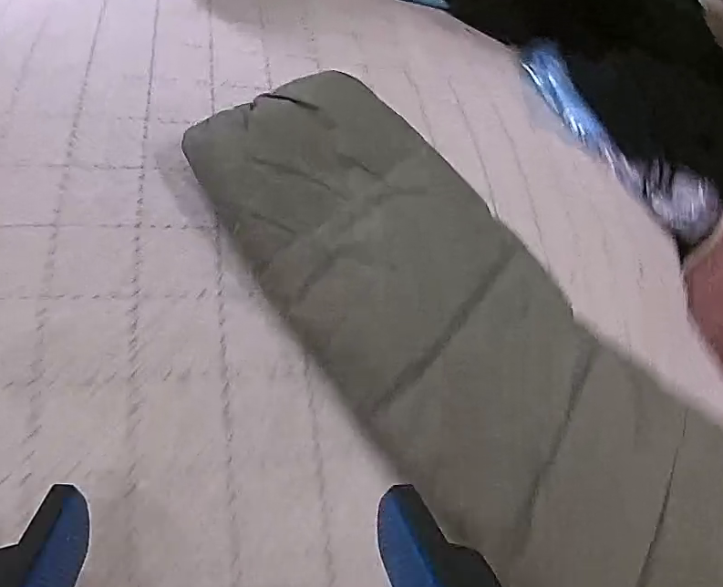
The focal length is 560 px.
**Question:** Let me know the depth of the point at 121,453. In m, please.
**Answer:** 0.151 m

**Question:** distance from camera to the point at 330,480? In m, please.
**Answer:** 0.181 m

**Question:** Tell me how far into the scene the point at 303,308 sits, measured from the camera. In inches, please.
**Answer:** 8.1 in

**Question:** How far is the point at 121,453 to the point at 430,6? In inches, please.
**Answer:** 15.8 in

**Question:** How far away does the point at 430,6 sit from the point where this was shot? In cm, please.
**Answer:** 40.8 cm

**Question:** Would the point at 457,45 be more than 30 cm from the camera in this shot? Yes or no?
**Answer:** yes

